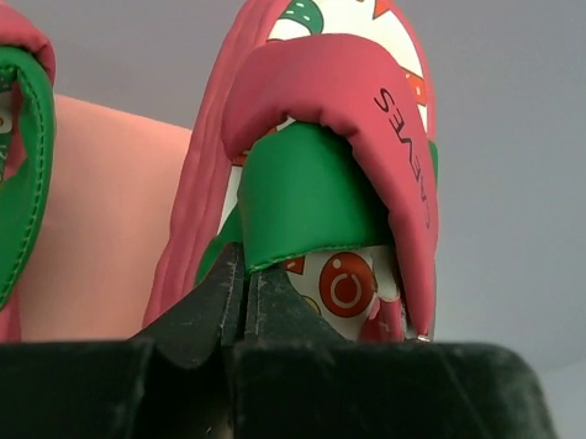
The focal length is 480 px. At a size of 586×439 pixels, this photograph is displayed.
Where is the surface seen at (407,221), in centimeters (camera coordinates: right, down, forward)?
(3.0, 0.0, 12.9)

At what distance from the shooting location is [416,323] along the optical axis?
146 mm

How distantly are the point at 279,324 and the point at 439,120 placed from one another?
15.14 inches

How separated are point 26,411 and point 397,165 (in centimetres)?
10.8

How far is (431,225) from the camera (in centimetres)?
13.9

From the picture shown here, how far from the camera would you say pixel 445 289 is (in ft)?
2.135

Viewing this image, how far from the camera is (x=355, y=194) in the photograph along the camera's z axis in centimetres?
12.7

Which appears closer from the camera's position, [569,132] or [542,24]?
[542,24]

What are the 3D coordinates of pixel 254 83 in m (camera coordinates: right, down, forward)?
(-0.011, -0.038, 0.134)

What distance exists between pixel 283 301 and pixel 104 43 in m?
0.348

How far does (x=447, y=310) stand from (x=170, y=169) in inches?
20.46

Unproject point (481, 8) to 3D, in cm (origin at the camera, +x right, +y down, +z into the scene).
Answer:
(13.8, -15.5, 35.2)

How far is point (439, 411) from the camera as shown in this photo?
0.032m

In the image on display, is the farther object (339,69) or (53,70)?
(53,70)

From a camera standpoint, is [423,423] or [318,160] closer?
[423,423]

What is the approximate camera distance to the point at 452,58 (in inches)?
15.10

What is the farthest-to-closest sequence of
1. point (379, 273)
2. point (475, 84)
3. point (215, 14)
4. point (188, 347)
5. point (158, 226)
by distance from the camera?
point (475, 84), point (215, 14), point (158, 226), point (379, 273), point (188, 347)

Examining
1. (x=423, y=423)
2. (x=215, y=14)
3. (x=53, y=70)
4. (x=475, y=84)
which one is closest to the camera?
(x=423, y=423)

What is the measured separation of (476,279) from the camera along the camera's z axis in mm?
629

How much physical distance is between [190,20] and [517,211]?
0.384 meters

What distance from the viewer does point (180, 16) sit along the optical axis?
1.160ft

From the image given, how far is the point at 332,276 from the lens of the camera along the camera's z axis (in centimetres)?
14.5

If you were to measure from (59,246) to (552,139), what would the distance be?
42.1 centimetres
